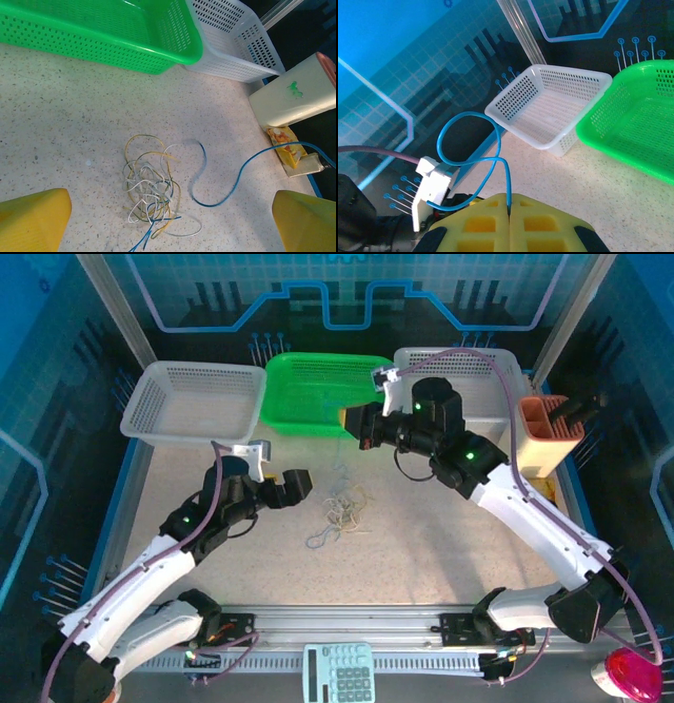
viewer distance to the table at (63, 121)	28.9 centimeters
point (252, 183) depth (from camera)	46.7 centimeters
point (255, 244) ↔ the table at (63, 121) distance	41.2 centimeters
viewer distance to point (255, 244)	39.5 centimeters
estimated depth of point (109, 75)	36.8 centimeters
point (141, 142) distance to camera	34.8 centimeters
